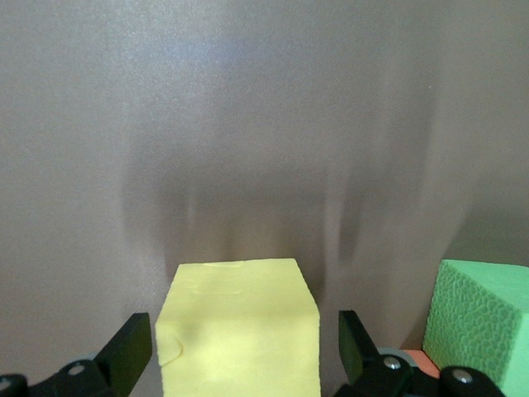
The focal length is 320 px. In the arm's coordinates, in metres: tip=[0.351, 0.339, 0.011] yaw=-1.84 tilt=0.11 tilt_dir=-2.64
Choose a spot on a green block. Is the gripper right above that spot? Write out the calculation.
Green block: at (478, 318)
Going straight down, the gripper lands at: (245, 316)
Gap right in the image ≈ 0.115 m
Gap up in the image ≈ 0.001 m
Image right, in the arm's axes = (cos(yaw), sin(yaw)) = (cos(-1.84), sin(-1.84)) = (-0.266, -0.964)
Image up, in the arm's axes = (-sin(yaw), cos(yaw)) = (0.964, -0.266)
Move = gap right × image right + gap up × image up = 0.115 × (-0.266, -0.964) + 0.001 × (0.964, -0.266) = (-0.030, -0.111) m
Goal = tip + move = (0.351, 0.339) + (-0.030, -0.111) = (0.321, 0.228) m
Distance to move = √((-0.030)² + (-0.111)²) = 0.115 m
Lined up (within 0.02 m)? 0.115 ≥ 0.02, so no
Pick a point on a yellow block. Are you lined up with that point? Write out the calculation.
Yellow block: at (237, 322)
Going straight down, the gripper lands at: (245, 316)
Gap right in the image ≈ -0.003 m
Gap up in the image ≈ 0.024 m
Image right, in the arm's axes = (cos(yaw), sin(yaw)) = (cos(-1.84), sin(-1.84)) = (-0.266, -0.964)
Image up, in the arm's axes = (-sin(yaw), cos(yaw)) = (0.964, -0.266)
Move = gap right × image right + gap up × image up = -0.003 × (-0.266, -0.964) + 0.024 × (0.964, -0.266) = (0.024, -0.003) m
Goal = tip + move = (0.351, 0.339) + (0.024, -0.003) = (0.375, 0.336) m
Distance to move = √(0.024² + (-0.003)²) = 0.024 m
Lined up (within 0.02 m)? 0.024 ≥ 0.02, so no
